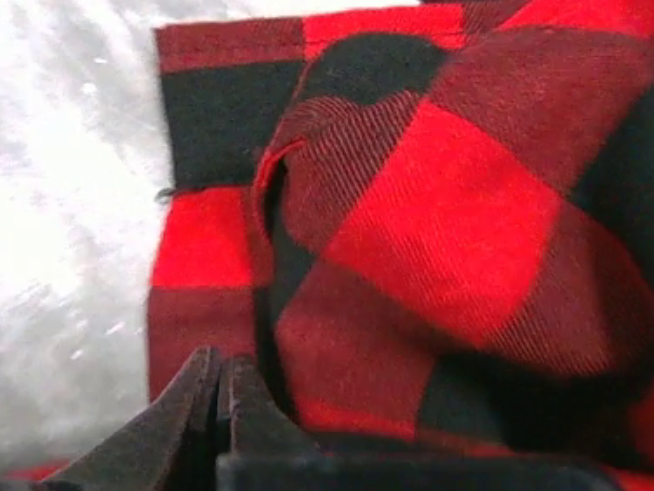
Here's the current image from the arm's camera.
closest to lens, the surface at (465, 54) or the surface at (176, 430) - The surface at (176, 430)
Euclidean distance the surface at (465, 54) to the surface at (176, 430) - 9.0 centimeters
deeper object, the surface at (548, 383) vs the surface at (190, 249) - The surface at (190, 249)
